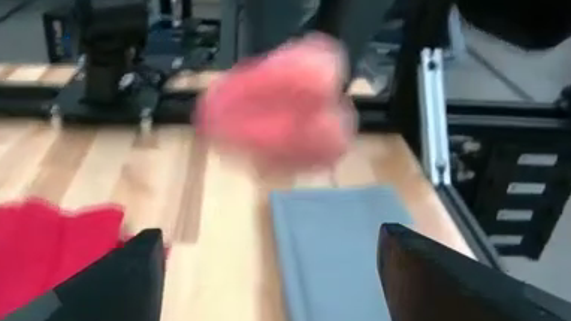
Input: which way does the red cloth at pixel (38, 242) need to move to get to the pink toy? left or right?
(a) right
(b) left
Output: (a)
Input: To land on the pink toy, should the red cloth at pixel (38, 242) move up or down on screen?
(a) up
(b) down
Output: (a)
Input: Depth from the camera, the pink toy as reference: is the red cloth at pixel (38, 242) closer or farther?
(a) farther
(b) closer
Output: (a)
